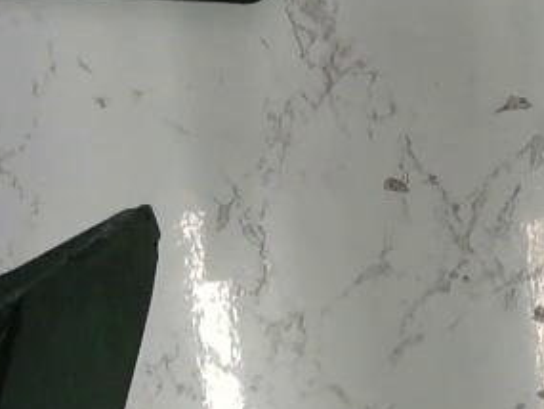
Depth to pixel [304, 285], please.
317 mm
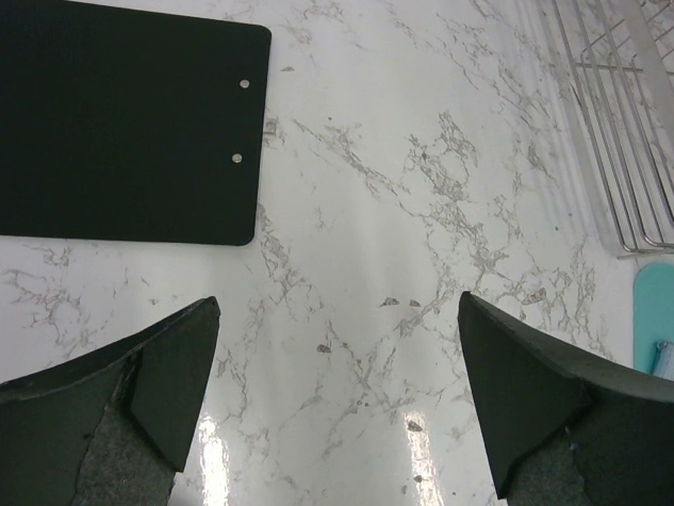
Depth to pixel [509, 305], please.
338 mm
